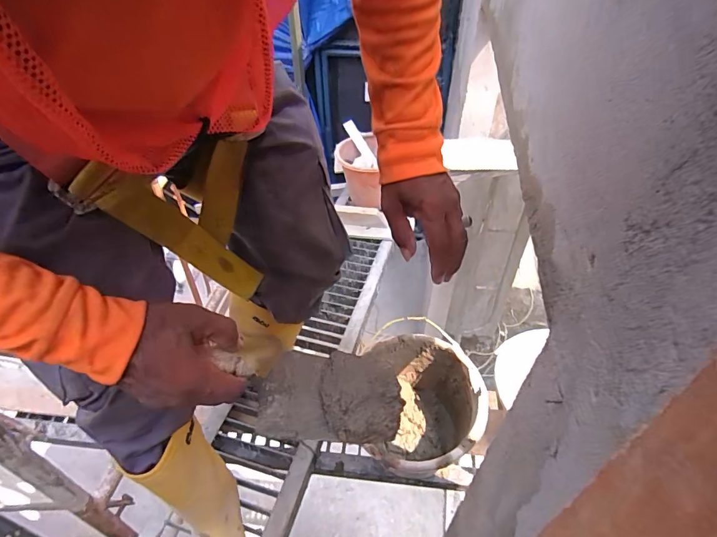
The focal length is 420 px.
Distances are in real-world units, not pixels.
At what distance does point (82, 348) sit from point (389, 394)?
261 mm

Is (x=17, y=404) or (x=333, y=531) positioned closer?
(x=17, y=404)

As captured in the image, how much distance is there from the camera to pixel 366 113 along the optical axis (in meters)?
1.553

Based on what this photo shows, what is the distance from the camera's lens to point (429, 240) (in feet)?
1.530

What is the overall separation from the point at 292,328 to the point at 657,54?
716 millimetres

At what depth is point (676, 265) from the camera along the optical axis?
262mm

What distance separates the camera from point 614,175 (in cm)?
36.1

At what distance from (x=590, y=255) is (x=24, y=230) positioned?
545 millimetres

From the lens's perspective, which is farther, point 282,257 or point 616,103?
point 282,257

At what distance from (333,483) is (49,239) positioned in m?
2.599

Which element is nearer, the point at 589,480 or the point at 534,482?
the point at 589,480

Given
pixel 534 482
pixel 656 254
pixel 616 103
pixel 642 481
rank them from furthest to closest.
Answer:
pixel 534 482 → pixel 616 103 → pixel 656 254 → pixel 642 481

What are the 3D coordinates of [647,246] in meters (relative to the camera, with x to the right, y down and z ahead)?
(0.206, -0.016, 0.296)

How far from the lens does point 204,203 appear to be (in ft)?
1.851

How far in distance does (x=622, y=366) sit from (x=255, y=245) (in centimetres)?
48.2

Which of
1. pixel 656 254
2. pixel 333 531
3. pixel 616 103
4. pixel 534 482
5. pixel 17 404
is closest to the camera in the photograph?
pixel 656 254

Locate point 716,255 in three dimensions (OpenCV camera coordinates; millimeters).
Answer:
(197, -7, 229)

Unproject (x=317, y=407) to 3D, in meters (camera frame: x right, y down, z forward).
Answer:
(-0.040, 0.137, 0.412)

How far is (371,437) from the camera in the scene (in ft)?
1.251

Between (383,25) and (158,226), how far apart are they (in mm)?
353

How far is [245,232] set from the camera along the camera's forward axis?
610 millimetres

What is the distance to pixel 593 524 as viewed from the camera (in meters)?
0.308

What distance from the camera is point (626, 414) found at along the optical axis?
29.9cm
